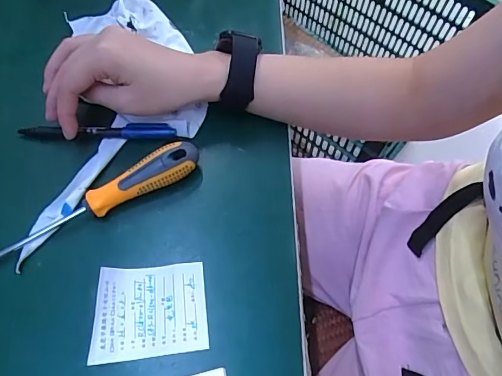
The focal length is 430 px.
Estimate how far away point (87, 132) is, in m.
0.368
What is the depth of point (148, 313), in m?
0.303
